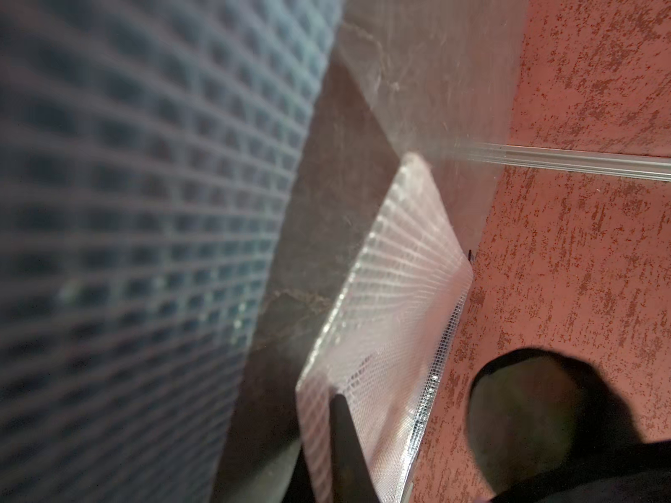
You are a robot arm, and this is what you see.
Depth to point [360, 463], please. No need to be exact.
7cm
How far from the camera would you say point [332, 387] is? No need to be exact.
10cm
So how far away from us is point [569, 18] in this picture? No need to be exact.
35cm
